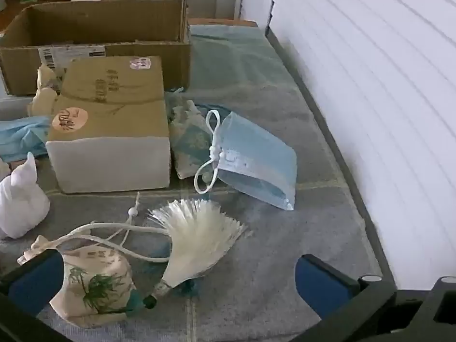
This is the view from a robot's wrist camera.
If the camera photo were rotated 180 degrees, which side of the printed pouch would the face mask appear on: left or right?
Left.
With x increasing rightward in the image, would sorting the list [the printed pouch, the white tassel] by descending x leave it unchanged?
No.
If a printed copy of the photo were rotated by 180 degrees twice, where would the open cardboard box near (97, 49) be, left or right?
Left.
Splitting the photo down the middle, which half would be wrong to throw away if the part of the open cardboard box near (97, 49) is needed, right or left?
Left.
